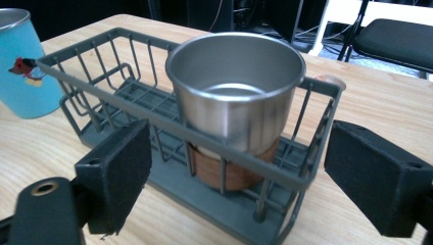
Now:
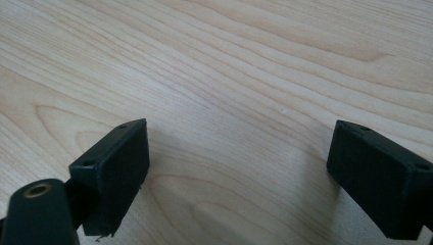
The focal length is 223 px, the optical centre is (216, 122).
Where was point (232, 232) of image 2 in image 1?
out of view
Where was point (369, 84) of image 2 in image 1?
out of view
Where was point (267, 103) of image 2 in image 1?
out of view
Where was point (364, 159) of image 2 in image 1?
on the gripper
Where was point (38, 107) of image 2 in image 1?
out of view
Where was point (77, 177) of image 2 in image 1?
on the gripper
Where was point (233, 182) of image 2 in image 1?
out of view
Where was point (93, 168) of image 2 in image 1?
on the gripper
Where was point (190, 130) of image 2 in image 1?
out of view
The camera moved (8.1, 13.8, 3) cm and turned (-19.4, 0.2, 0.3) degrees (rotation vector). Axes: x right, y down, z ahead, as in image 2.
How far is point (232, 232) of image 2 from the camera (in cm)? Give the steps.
In image 1: out of view, so can't triangulate
Depth ≈ 8.9 cm
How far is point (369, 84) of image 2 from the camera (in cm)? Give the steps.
In image 1: out of view, so can't triangulate
Depth ≈ 12.2 cm
